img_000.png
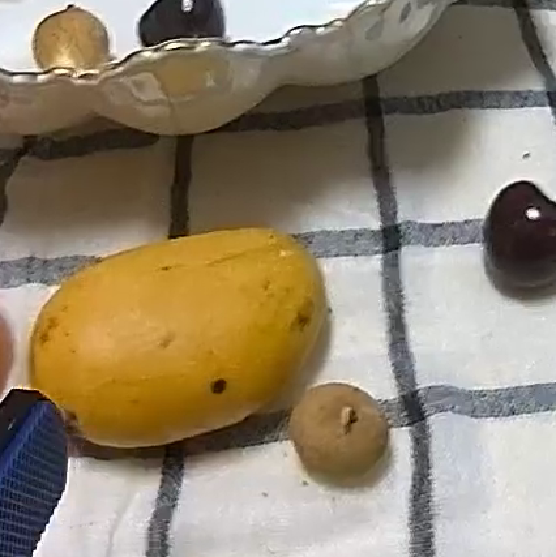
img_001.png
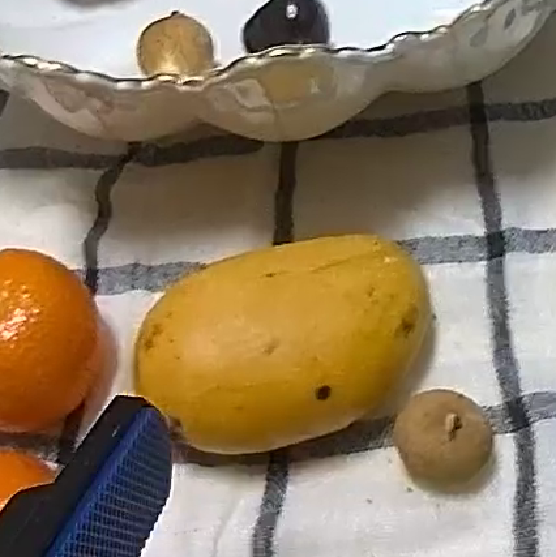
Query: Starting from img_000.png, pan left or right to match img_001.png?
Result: Left
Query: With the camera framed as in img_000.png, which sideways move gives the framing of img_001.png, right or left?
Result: Left
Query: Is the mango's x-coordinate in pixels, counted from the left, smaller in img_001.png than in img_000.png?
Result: No
